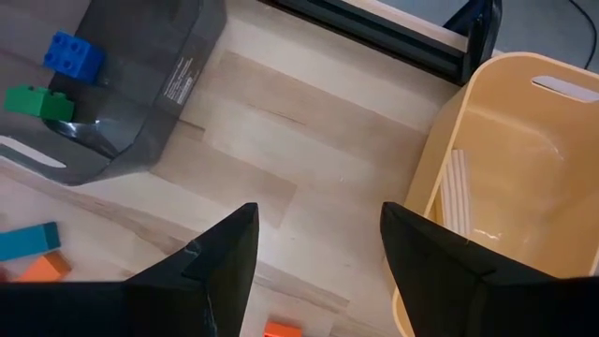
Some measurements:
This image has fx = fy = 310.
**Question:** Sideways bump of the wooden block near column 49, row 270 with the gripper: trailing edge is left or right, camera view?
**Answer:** right

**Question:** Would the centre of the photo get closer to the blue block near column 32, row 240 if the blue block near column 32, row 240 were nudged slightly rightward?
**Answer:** yes

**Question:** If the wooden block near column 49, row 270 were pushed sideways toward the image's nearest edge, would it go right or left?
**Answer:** left

